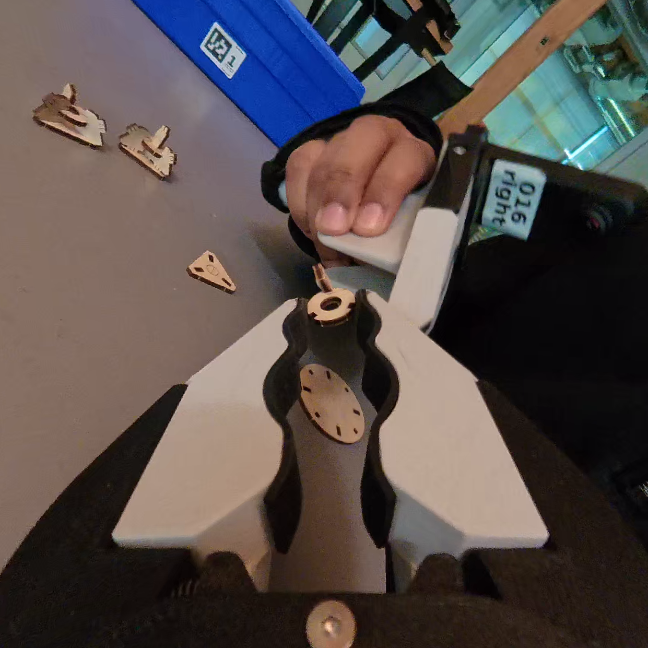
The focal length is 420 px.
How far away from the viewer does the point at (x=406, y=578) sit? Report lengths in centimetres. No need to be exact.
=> 20 cm.
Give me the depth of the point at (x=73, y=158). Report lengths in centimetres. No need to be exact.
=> 22 cm.
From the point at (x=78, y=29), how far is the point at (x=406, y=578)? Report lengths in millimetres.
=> 415 mm.
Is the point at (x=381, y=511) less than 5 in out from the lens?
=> No.
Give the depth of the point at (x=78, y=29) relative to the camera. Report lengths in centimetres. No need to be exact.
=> 32 cm.
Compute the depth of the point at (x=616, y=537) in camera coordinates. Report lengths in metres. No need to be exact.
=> 0.06 m.
